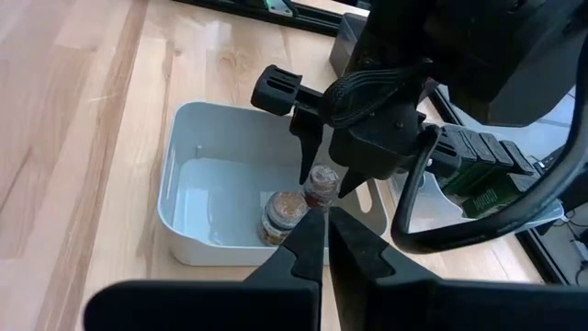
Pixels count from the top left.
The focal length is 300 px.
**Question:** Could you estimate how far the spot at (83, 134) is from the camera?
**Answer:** 0.313 m

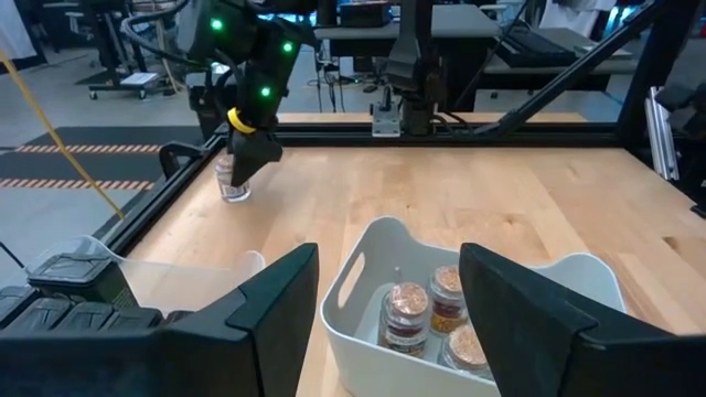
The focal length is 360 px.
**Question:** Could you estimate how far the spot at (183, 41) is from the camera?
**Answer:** 0.367 m

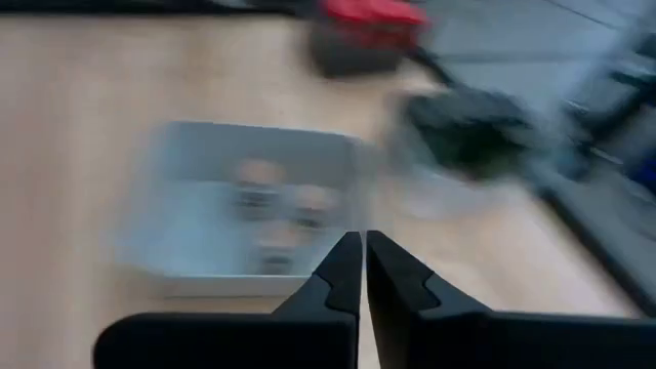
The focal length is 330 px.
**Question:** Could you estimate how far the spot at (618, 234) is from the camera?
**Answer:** 1.482 m

